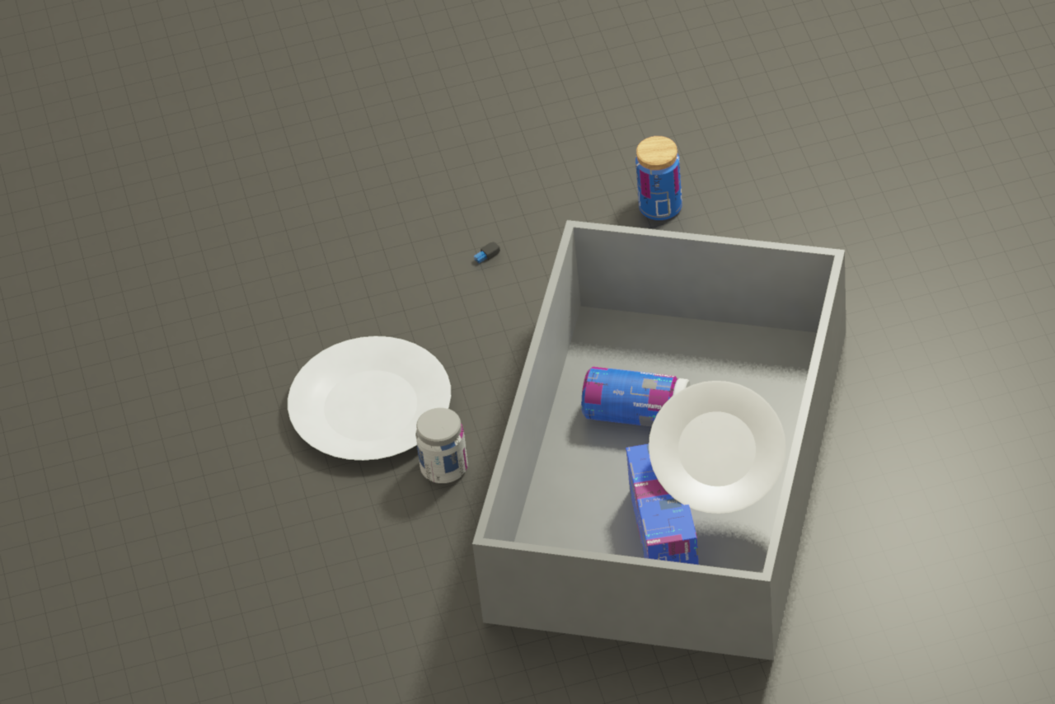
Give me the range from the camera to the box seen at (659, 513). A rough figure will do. 5.2 m
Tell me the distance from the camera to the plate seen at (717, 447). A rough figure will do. 5.2 m
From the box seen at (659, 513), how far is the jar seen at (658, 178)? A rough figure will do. 0.6 m
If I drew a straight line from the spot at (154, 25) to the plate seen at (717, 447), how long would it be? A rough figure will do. 1.4 m
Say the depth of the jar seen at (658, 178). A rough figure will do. 5.6 m
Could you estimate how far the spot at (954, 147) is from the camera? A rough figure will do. 5.7 m
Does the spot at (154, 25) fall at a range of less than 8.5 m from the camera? yes
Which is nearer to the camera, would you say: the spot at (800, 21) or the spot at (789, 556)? the spot at (789, 556)
